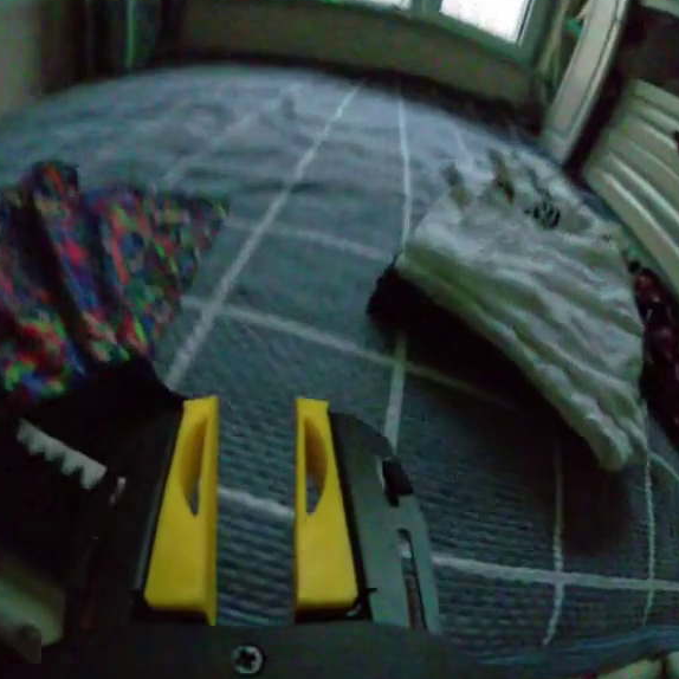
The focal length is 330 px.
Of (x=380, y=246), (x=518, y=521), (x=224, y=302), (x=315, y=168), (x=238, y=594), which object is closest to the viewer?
(x=238, y=594)

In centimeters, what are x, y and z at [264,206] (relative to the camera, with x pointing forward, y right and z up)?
(54.6, -11.9, 23.0)

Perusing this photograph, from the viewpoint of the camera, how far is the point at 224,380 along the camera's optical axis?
320 mm

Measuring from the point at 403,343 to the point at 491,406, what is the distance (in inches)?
5.14

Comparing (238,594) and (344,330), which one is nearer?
(238,594)

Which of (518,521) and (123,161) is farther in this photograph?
(123,161)

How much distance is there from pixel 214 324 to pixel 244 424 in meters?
0.129

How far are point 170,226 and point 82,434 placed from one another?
0.339 meters

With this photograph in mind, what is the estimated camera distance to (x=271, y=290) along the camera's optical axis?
1.368ft

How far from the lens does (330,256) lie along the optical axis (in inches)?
19.24

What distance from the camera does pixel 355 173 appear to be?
0.710 metres

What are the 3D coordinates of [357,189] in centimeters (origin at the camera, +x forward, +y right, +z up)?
(65.3, 4.5, 30.0)

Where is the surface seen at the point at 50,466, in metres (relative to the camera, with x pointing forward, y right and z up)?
(0.218, -0.271, -0.111)

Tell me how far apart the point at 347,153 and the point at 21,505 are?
91.6 cm

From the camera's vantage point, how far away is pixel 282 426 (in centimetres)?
30.6

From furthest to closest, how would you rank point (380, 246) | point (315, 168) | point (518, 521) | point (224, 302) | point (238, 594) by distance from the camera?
point (315, 168) → point (380, 246) → point (224, 302) → point (518, 521) → point (238, 594)

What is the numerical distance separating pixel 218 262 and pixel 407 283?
248mm

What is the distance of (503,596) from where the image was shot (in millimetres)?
251

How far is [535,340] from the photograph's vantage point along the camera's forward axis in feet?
1.139

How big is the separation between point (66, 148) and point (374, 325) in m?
0.898

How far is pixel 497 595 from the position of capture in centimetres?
25.1

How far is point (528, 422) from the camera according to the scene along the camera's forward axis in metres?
0.384

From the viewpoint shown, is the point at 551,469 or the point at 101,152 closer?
the point at 551,469
